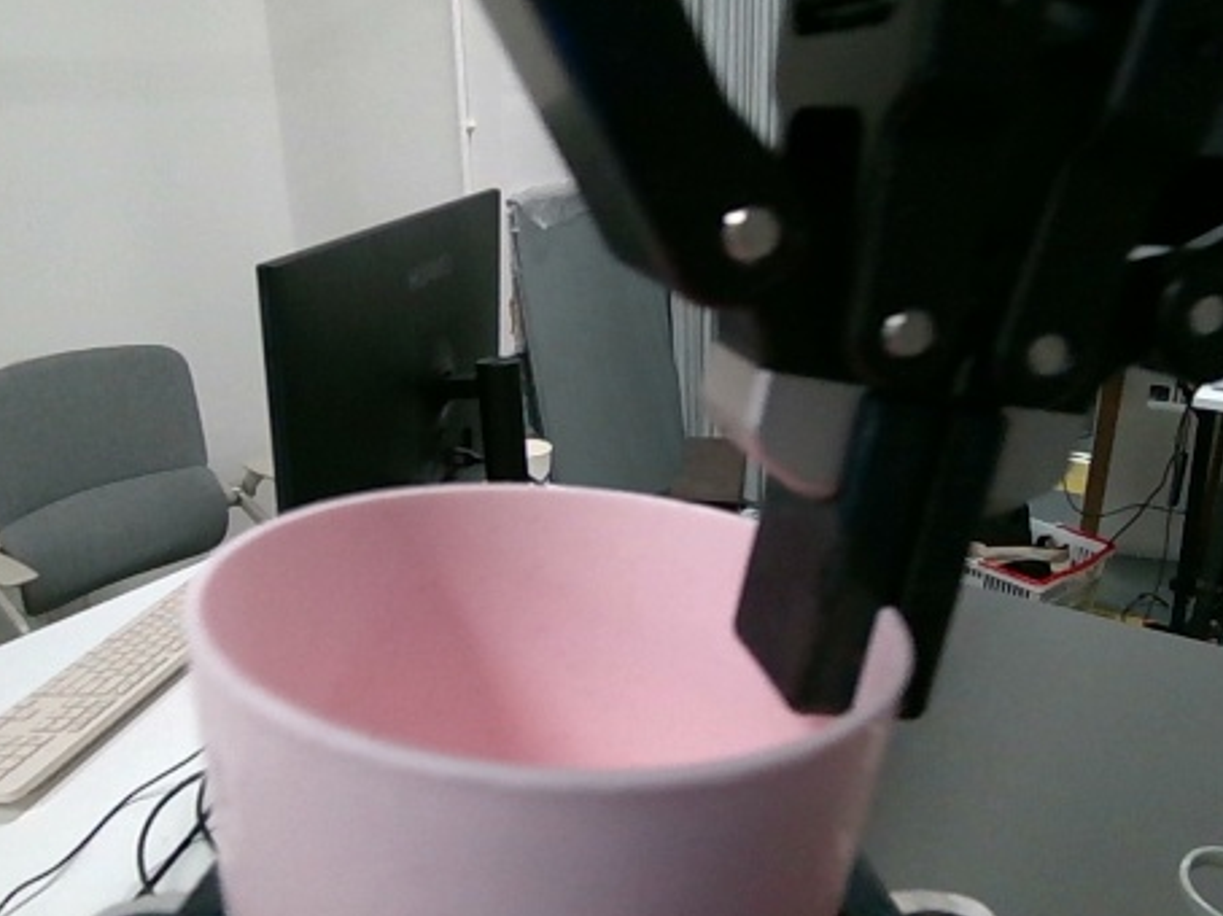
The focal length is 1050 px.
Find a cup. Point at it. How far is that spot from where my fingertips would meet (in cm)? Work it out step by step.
Where the fingertips would meet: pixel (551, 866), depth ≈ 16.4 cm
Cup: pixel (532, 814), depth ≈ 8.3 cm
Forward = object depth - fingertip depth = 8.3 - 16.4 = -8.1 cm
Right of the fingertips ≈ 0.4 cm
Down from the fingertips ≈ -3.5 cm
Total distance = sqrt(forward^2 + right^2 + down^2) = sqrt((-8.1)^2 + 0.4^2 + (-3.5)^2) = 8.8 cm
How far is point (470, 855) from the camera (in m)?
0.09
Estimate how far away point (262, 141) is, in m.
2.54
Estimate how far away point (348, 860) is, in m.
0.09
